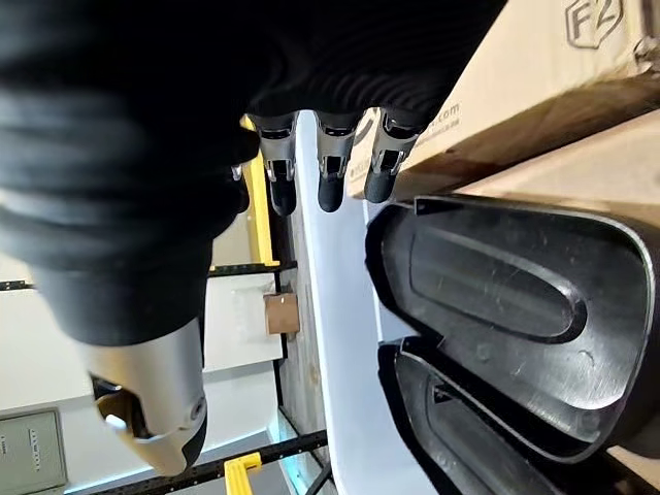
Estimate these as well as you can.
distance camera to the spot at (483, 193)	26.7 centimeters
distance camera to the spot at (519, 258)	23.6 centimeters
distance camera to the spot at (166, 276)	6.2 centimeters
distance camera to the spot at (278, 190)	17.5 centimeters
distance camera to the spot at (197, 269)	6.7 centimeters
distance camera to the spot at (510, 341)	24.6 centimeters
